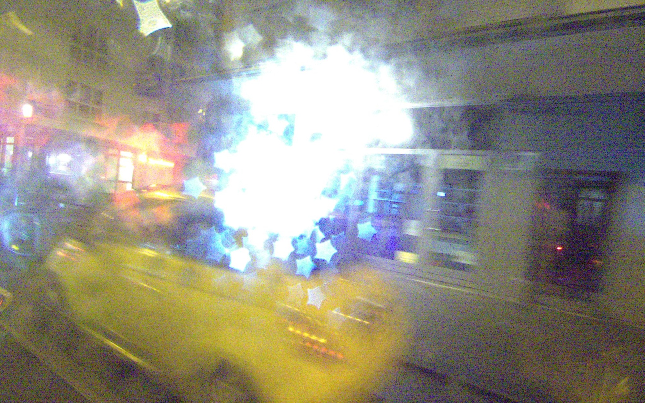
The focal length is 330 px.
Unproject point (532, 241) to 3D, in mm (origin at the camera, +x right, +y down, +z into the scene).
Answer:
(3542, 508, 5634)

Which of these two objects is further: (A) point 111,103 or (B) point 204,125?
(B) point 204,125

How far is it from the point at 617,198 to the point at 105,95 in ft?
73.3

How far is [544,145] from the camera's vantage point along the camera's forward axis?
5.55 metres

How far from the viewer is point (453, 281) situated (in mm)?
6193

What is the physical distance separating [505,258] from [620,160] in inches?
86.1

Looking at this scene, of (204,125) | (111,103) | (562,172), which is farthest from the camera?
(204,125)

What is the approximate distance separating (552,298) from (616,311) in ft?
2.63

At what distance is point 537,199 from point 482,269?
145 centimetres

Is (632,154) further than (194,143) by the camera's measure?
No

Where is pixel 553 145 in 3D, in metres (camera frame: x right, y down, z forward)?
(3.81, -1.04, 5.50)

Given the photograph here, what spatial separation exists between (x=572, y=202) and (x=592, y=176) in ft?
32.4

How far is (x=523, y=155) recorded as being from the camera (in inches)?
223

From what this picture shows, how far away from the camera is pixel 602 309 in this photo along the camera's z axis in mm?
5178

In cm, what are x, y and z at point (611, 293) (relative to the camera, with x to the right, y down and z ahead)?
(465, 129, 535)

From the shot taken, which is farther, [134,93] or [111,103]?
[111,103]

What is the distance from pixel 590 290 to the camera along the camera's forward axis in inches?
268

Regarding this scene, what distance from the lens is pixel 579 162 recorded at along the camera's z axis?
531 cm

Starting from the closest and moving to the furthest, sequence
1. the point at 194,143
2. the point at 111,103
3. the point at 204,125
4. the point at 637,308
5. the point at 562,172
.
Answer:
the point at 637,308 < the point at 562,172 < the point at 111,103 < the point at 194,143 < the point at 204,125

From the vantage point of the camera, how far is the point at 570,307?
17.6ft

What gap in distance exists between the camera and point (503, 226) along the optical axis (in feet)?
19.3

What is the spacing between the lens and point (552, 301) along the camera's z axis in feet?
18.0

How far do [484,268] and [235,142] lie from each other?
693cm
